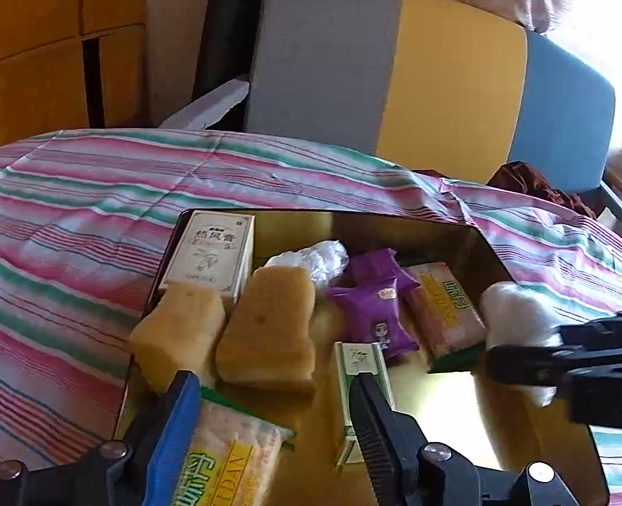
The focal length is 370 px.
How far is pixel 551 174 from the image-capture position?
3.010ft

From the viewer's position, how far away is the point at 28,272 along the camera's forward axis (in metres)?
0.275

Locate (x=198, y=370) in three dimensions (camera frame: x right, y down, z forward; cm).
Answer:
(-6.1, 6.4, 18.7)

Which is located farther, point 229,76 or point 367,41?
point 229,76

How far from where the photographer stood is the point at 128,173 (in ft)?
1.438

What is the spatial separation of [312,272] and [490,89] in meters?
0.897

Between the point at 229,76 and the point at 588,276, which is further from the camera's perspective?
the point at 229,76

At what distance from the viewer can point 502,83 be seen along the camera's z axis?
84.5cm

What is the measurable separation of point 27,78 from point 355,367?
3.228 feet

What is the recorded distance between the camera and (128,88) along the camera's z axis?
109.0 cm

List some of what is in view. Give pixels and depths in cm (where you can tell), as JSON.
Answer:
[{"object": "white box", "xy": [212, 253], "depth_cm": 25.3}, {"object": "WEIDAN snack packet", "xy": [215, 486], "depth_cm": 14.6}, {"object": "green-and-white carton", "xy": [356, 366]}, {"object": "striped tablecloth", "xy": [6, 271], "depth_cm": 26.9}, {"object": "pink-and-yellow packet", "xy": [445, 313], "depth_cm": 28.0}]

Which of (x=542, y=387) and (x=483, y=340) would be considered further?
(x=483, y=340)

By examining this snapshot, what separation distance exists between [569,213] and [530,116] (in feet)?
1.630

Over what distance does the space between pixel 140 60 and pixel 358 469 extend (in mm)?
1407

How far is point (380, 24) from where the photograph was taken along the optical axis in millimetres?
843

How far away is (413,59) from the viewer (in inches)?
33.98

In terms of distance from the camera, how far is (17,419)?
16.7 centimetres

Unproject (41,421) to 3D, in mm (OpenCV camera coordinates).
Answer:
(-174, 108, 173)
